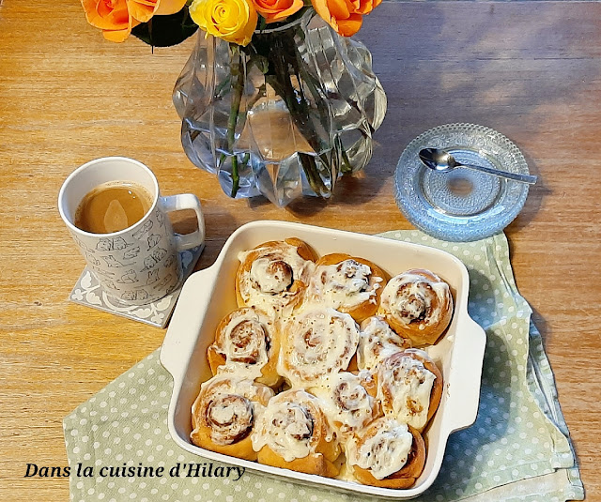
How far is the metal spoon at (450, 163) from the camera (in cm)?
84.4
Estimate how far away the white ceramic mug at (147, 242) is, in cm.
72.8
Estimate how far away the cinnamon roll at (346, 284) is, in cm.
70.1
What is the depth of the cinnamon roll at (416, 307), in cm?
67.9
